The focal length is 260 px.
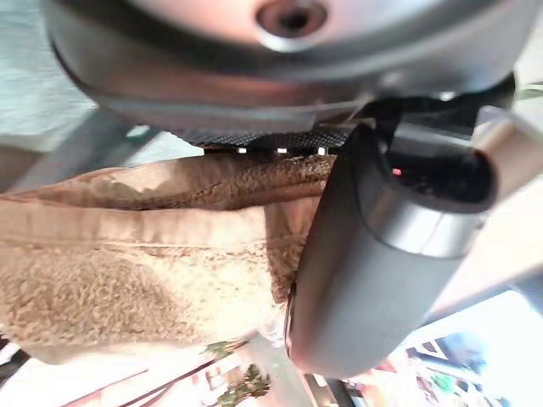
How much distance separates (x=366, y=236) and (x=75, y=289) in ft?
0.360

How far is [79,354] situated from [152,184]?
72 millimetres

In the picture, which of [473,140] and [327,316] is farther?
[327,316]

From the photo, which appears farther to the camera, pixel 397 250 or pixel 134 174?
pixel 134 174

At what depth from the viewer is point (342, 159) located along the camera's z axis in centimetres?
7.0

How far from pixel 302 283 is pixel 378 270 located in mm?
28

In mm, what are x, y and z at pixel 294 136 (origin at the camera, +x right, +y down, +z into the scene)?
(3, -25, 82)

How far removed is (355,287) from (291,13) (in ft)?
0.201

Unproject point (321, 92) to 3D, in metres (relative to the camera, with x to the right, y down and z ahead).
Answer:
(0.008, -0.026, 0.054)

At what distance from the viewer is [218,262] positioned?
0.090m

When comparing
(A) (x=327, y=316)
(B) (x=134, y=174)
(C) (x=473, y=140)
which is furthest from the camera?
(B) (x=134, y=174)

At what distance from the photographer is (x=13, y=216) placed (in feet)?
0.322

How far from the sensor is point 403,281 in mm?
64

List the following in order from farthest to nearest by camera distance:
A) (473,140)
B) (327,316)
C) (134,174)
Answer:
(134,174)
(327,316)
(473,140)

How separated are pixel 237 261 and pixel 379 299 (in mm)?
47

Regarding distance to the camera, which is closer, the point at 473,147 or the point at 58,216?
the point at 473,147

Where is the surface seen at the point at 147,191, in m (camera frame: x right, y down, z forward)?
(-0.058, -0.010, 0.110)

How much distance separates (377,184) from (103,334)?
0.111 m

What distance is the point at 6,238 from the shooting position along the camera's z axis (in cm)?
9.7

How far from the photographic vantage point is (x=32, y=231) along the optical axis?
0.100 meters

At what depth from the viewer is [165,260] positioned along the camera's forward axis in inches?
3.63

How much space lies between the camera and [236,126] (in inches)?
2.54

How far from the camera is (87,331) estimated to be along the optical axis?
0.099 metres
